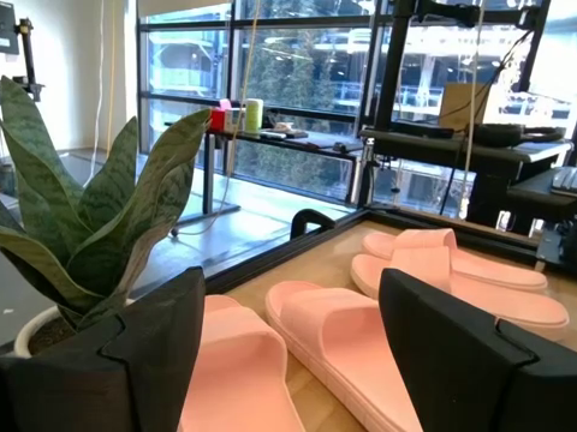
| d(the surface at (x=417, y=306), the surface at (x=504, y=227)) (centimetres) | 111.8 |
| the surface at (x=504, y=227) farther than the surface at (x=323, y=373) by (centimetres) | 71.9 |
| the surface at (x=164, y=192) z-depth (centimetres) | 23.0 |
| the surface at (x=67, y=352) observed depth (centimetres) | 5.9 |
